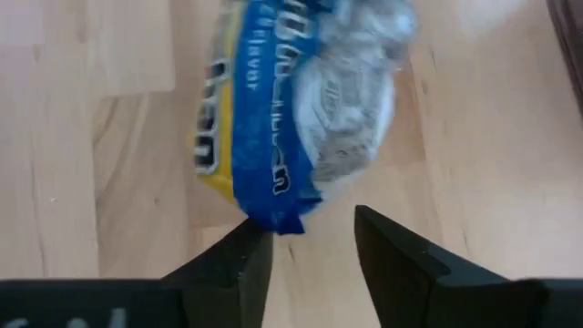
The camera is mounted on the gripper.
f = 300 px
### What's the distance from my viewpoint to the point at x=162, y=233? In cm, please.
15.1

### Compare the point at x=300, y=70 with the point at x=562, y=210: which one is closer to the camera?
point at x=300, y=70

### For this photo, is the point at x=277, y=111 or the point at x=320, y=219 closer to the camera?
point at x=277, y=111

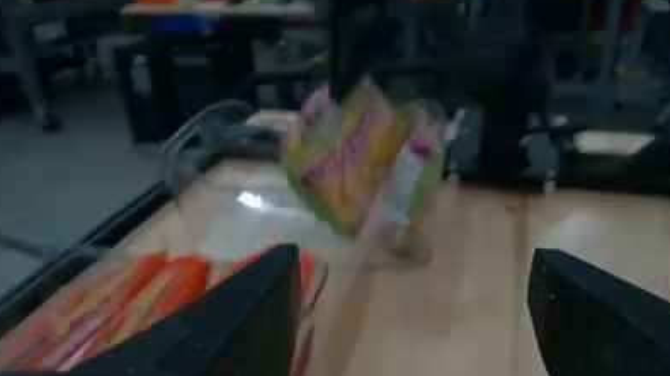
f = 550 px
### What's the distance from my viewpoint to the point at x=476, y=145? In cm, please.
65.3

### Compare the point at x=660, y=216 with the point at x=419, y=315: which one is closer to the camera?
point at x=419, y=315

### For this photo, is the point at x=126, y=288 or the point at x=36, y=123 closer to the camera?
point at x=126, y=288

